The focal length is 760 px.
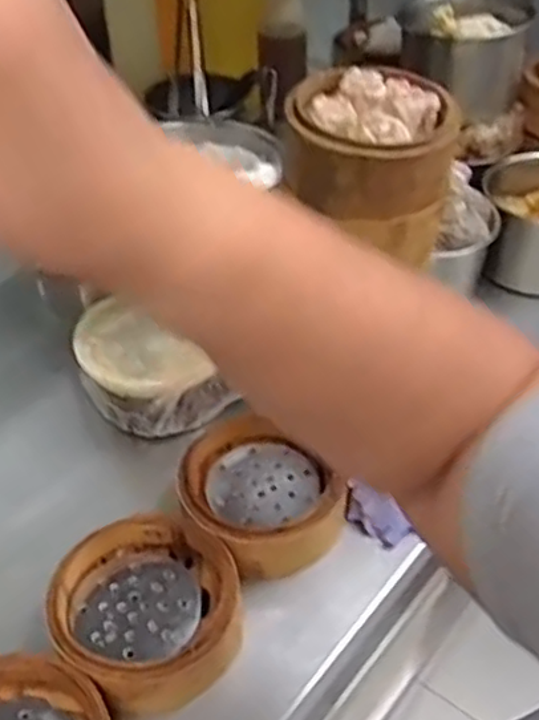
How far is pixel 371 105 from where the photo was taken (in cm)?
64.1

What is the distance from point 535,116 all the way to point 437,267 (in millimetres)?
273

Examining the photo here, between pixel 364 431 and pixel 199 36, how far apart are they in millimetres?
721

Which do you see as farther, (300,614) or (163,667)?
(300,614)

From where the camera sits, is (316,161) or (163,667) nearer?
(163,667)

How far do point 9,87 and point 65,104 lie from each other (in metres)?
0.015

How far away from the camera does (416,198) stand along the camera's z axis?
2.081ft

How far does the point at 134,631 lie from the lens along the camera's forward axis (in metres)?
0.563

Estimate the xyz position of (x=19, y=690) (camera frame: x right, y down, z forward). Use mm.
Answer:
(-183, 242, 530)

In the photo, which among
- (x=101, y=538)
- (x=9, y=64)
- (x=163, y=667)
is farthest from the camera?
(x=101, y=538)

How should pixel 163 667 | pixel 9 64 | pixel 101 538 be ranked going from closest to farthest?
pixel 9 64 < pixel 163 667 < pixel 101 538

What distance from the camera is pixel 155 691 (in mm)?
510

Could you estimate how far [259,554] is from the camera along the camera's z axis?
0.629m

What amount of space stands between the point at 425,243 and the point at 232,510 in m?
0.287

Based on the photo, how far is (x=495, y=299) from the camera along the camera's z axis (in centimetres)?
96.9

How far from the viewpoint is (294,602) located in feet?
2.052

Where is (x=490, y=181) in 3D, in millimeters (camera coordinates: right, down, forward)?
(257, -203, 914)

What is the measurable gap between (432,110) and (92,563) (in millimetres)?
457

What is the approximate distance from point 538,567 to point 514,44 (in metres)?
0.769

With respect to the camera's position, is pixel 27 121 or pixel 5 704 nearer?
pixel 27 121

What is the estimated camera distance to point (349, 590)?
0.614 metres

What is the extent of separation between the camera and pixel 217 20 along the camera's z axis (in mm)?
895

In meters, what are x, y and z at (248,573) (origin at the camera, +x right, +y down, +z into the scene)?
(-0.018, 0.184, 0.634)
